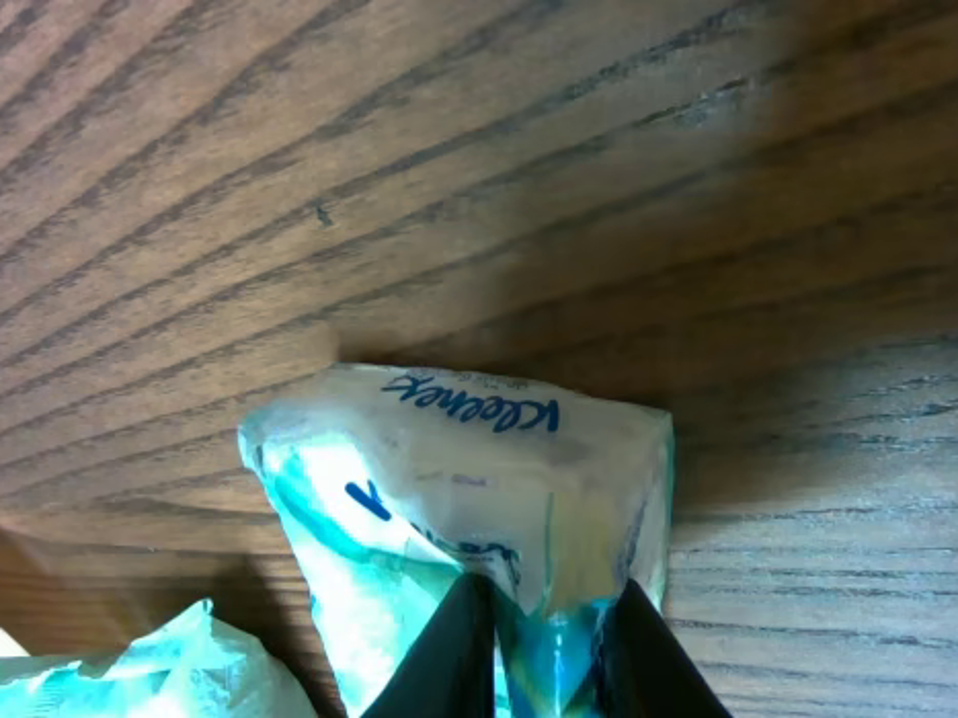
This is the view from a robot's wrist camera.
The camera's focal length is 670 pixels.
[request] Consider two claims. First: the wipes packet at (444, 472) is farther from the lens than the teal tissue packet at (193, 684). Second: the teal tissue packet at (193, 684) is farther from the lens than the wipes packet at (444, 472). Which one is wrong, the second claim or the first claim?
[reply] The first claim
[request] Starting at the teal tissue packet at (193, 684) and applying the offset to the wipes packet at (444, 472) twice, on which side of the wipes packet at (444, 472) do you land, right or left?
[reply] Right
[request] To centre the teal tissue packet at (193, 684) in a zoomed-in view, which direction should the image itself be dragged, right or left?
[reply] Right
